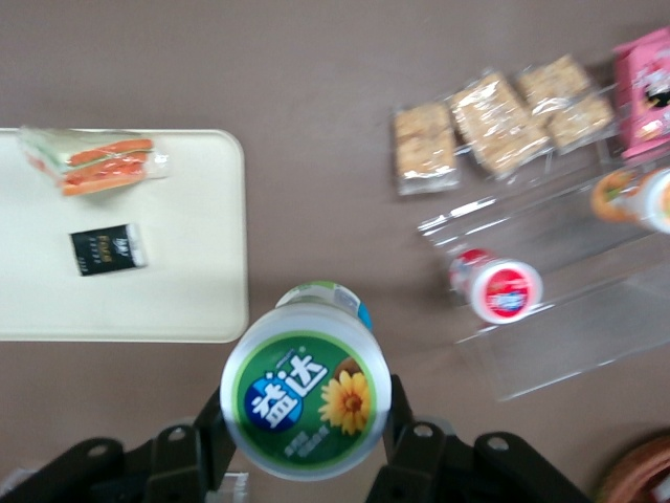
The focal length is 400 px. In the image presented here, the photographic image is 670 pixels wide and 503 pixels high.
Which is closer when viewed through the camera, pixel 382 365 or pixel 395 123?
pixel 382 365

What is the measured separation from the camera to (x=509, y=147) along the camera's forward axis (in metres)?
0.444

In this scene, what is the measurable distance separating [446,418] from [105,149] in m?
0.534

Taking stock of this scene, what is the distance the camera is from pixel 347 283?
518 mm

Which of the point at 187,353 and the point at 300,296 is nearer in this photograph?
the point at 300,296

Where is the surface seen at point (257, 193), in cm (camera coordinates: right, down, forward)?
(-10.2, -7.3, 50.1)

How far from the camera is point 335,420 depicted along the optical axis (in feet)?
0.406

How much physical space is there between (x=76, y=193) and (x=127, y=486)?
0.404 metres

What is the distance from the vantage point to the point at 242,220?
1.650ft

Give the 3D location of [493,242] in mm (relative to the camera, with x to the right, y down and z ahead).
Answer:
(194, -12, 509)

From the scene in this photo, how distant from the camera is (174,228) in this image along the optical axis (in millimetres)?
506

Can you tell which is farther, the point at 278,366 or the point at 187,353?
the point at 187,353

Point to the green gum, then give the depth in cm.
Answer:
(306, 397), 12.4 cm

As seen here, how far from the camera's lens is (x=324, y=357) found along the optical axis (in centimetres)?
12.3

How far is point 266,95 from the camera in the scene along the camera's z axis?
483mm

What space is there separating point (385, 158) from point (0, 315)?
539mm

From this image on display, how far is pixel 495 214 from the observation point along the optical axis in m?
0.503

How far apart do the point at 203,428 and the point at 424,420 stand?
0.201 feet
